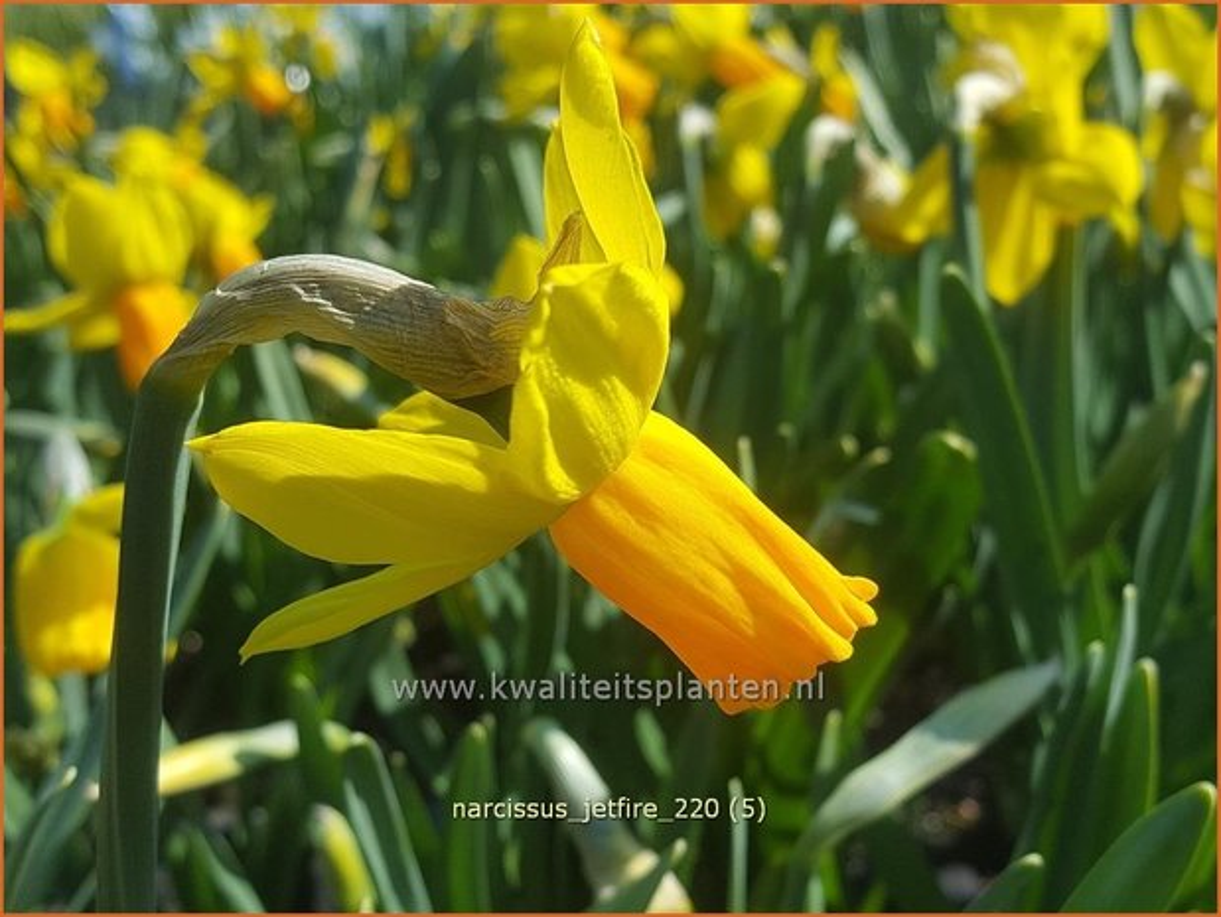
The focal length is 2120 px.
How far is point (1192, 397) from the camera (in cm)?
32.2
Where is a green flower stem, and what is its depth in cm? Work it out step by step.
Position in the image: (141, 649)
Opposite edges: (121, 910), (160, 373)
Apparent size = sqrt((160 - 121)^2 + (910 - 373)^2) = 538 px
Actual size ≈ 4.8 cm
Depth = focal length * actual size / apparent size = 2120 * 4.8 / 538 = 18.9 cm
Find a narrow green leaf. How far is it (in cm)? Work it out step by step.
Position in the image: (1005, 464)
Opposite edges: (953, 271), (1052, 649)
Apparent size = sqrt((1052 - 953)^2 + (649 - 271)^2) = 391 px
Actual size ≈ 5.8 cm
Depth = focal length * actual size / apparent size = 2120 * 5.8 / 391 = 31.4 cm
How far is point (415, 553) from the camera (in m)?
0.187
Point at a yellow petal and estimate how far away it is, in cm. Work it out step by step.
Position in the image: (371, 493)
Opposite edges: (206, 466), (549, 517)
Apparent size = sqrt((549 - 206)^2 + (517 - 466)^2) = 347 px
Actual size ≈ 3.0 cm
Depth = focal length * actual size / apparent size = 2120 * 3.0 / 347 = 18.3 cm
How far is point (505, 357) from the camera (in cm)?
18.4
